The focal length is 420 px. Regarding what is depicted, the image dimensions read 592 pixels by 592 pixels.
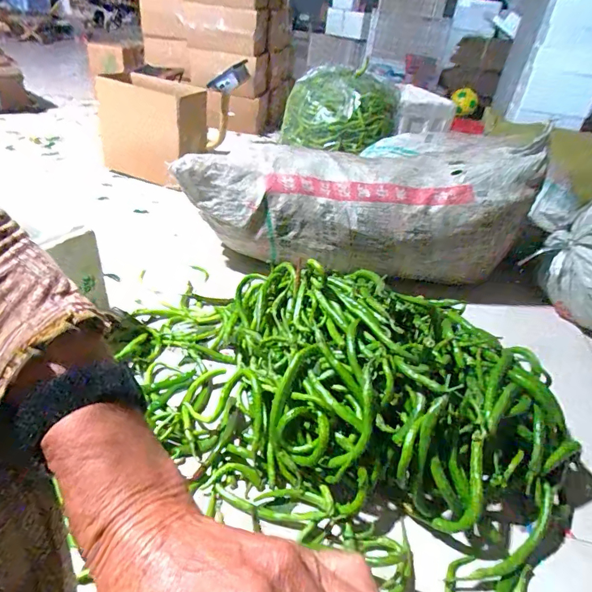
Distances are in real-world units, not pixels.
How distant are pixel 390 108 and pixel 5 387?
1841 millimetres

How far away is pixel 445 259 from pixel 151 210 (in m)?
0.951

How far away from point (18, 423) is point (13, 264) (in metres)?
0.088

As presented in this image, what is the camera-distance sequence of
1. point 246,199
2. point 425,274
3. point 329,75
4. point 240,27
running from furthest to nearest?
1. point 240,27
2. point 329,75
3. point 425,274
4. point 246,199

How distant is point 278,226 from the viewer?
3.484 feet

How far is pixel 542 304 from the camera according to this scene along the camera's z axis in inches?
47.46

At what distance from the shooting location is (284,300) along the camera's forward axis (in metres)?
0.886

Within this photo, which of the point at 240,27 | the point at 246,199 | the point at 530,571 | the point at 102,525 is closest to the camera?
the point at 102,525

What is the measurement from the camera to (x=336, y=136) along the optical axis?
1.573 metres

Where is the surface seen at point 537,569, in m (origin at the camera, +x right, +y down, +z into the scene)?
(0.356, 0.403, 0.617)

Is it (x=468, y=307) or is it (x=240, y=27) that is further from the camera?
(x=240, y=27)

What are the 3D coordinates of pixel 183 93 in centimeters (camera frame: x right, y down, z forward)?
(-38.6, -69.2, 142.6)

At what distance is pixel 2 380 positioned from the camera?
214 millimetres

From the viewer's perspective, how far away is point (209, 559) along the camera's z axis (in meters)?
0.170

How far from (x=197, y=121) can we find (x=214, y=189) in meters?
0.528

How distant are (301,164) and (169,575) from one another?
1.016 meters

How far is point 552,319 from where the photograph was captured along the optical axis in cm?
117.8

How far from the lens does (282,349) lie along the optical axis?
2.491ft

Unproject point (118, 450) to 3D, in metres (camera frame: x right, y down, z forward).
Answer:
(-0.089, 0.078, 0.209)

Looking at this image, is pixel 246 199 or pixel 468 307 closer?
pixel 246 199

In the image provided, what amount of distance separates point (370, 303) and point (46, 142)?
1.773 m

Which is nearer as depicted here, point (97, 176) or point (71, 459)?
point (71, 459)

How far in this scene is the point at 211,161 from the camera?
3.331 ft
